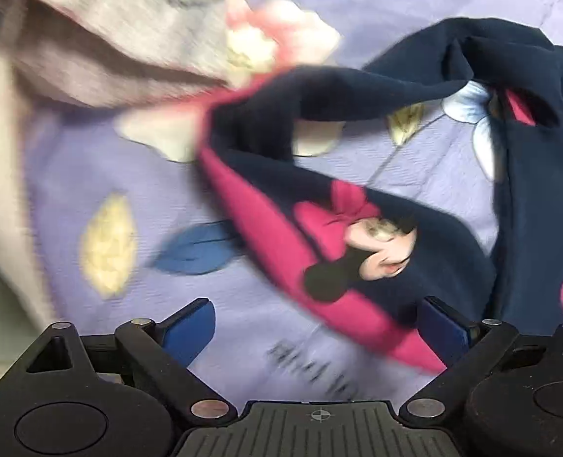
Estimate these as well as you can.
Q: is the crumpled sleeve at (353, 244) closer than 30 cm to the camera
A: Yes
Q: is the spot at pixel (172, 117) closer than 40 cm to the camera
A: Yes
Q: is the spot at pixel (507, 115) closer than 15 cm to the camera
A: No
